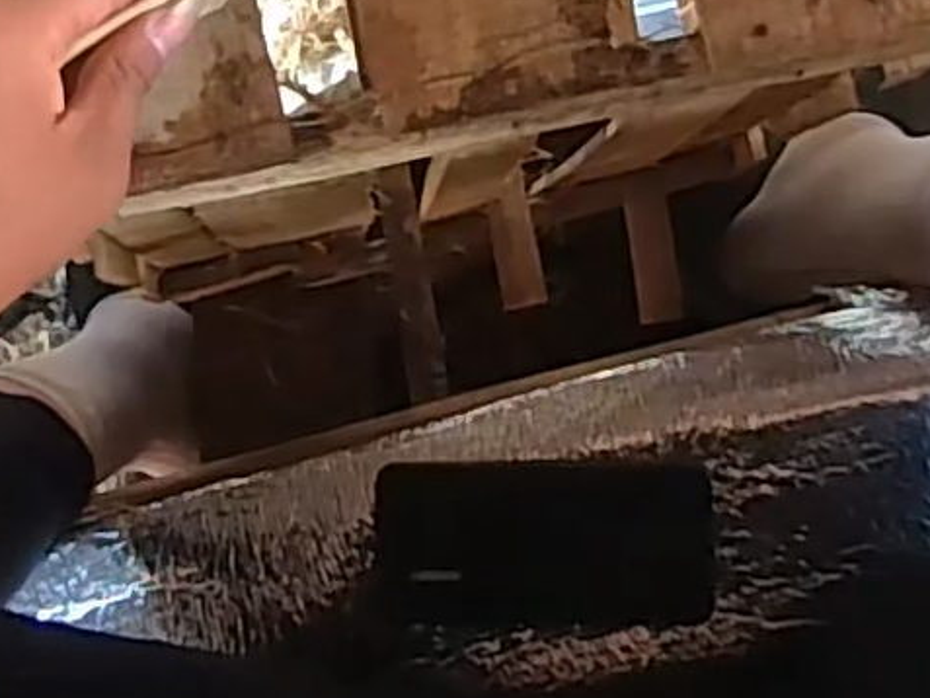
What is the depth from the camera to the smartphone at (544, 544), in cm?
56.2
